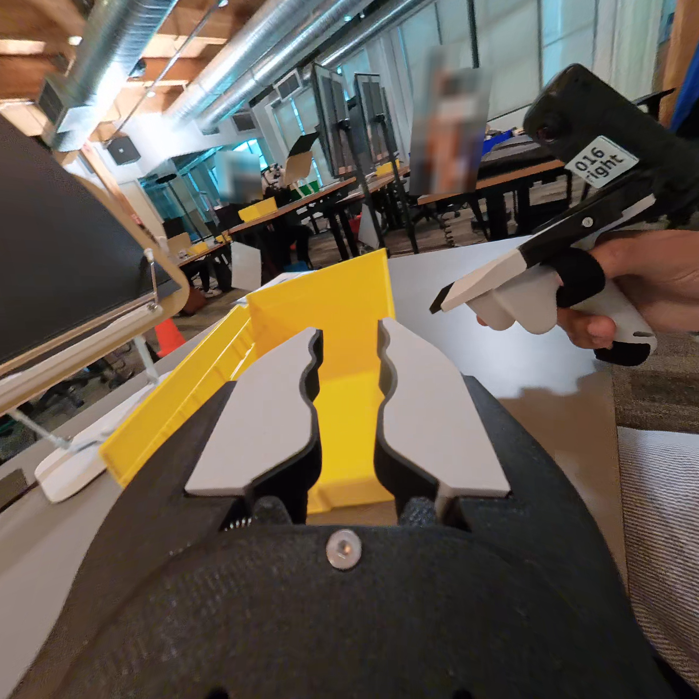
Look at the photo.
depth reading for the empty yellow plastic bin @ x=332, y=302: 37.2 cm.
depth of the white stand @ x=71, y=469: 38.6 cm.
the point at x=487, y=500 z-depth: 6.1 cm.
